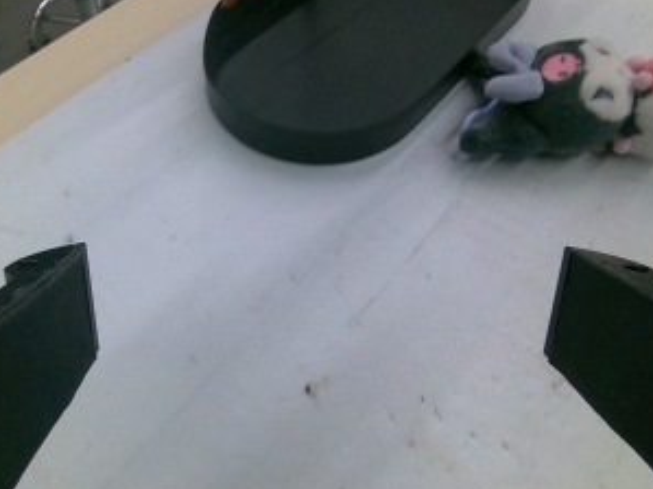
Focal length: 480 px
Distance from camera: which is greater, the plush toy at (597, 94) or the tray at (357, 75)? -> the tray
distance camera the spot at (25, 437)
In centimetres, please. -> 6.5 centimeters
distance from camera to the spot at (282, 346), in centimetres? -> 23.2 centimeters
